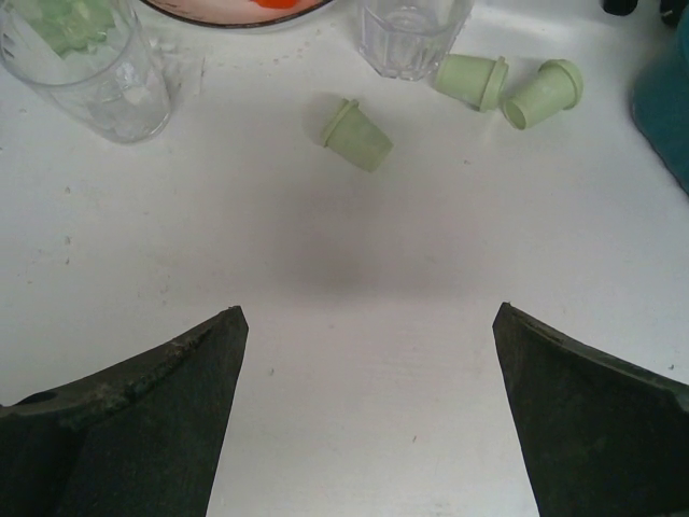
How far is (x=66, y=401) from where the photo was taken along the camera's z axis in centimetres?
7.0

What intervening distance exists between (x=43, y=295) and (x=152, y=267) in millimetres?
69

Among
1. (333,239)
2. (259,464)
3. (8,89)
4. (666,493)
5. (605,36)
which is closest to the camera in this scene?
(666,493)

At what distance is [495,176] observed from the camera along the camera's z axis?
0.288 meters

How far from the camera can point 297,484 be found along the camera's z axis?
23.9 centimetres

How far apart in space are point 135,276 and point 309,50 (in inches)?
7.91

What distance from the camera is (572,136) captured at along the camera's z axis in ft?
0.974

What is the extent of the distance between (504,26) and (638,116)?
11.7cm

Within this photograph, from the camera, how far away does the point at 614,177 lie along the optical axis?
29.0 cm

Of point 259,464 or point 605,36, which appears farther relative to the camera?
point 605,36

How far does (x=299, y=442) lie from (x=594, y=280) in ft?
0.696

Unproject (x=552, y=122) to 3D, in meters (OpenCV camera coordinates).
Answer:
(0.148, -0.099, 0.299)

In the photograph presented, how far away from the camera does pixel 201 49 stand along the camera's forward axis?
30.6cm

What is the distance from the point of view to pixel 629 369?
0.078 meters

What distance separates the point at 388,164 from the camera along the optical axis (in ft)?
0.945

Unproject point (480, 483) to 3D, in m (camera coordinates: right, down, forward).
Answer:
(0.078, 0.128, 0.241)

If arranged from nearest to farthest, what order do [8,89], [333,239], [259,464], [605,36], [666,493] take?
[666,493] → [259,464] → [333,239] → [8,89] → [605,36]

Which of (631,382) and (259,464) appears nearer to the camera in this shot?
(631,382)

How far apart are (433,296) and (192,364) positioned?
0.626ft

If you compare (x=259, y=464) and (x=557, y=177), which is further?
(x=557, y=177)

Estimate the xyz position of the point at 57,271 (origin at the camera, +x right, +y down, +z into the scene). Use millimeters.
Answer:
(-183, 7, 266)

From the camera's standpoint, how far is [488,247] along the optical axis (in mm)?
276

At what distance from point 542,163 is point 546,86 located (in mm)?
50
